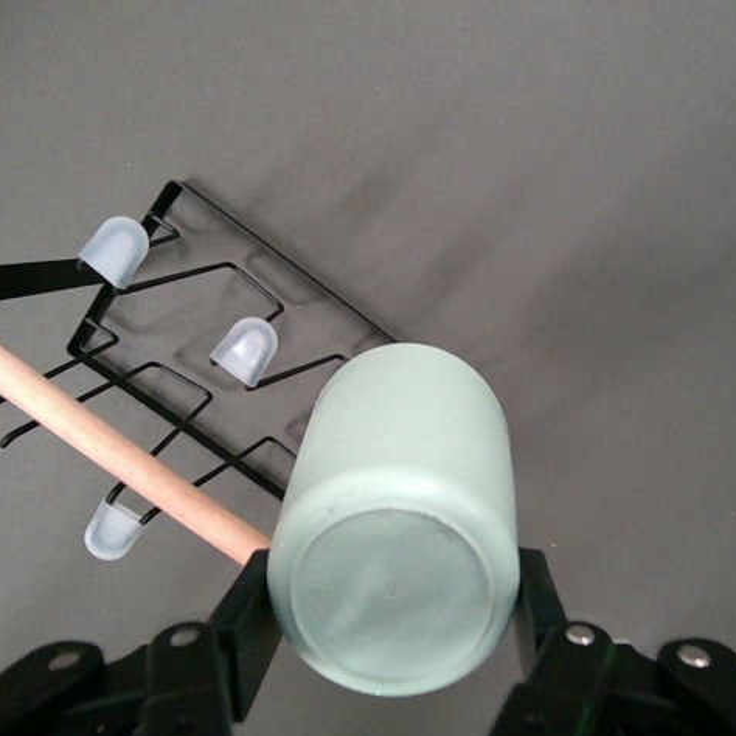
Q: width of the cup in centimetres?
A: Maybe 5.5 cm.
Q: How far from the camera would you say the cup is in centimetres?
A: Close to 12.5 cm.
